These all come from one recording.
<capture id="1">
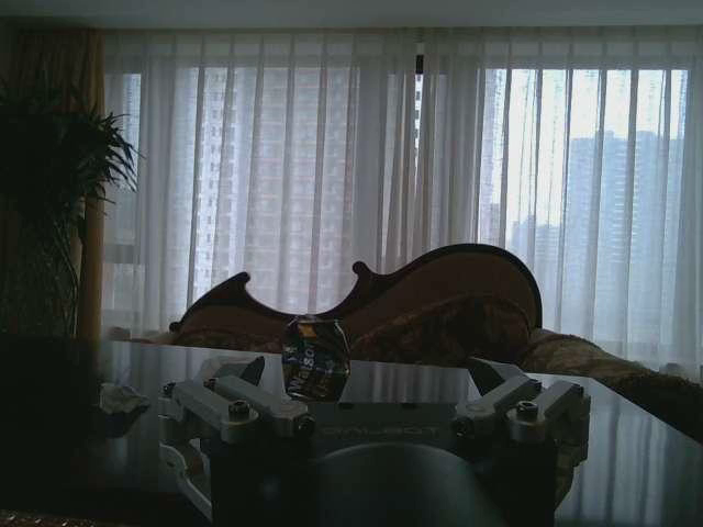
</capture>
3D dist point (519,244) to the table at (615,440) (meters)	2.2
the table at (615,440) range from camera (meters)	0.4
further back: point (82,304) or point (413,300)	point (82,304)
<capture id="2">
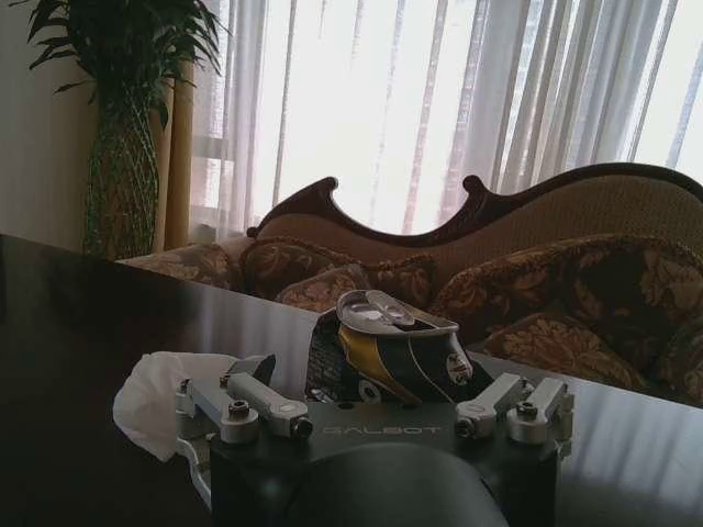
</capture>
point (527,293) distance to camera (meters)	1.3
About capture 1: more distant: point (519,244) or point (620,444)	point (519,244)
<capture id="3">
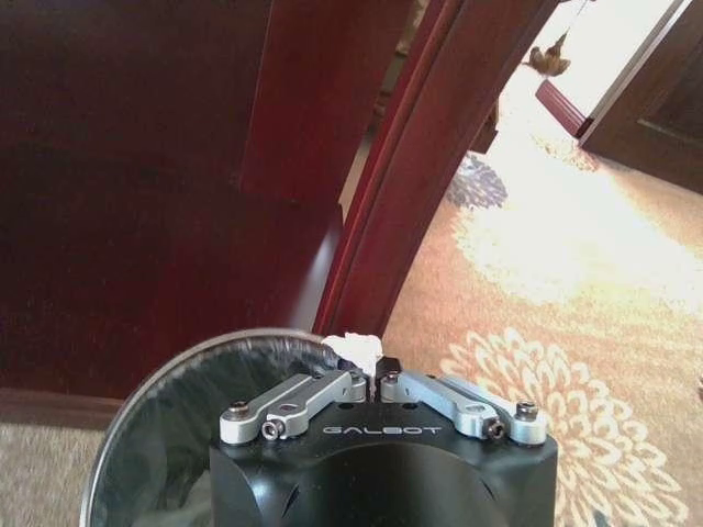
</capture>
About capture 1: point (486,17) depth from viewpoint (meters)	2.2
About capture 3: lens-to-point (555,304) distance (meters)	0.9
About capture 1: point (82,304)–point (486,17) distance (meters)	2.8
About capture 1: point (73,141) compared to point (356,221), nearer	point (73,141)
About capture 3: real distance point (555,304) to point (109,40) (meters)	0.9
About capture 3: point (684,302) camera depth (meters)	1.1
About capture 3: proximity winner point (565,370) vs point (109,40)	point (109,40)
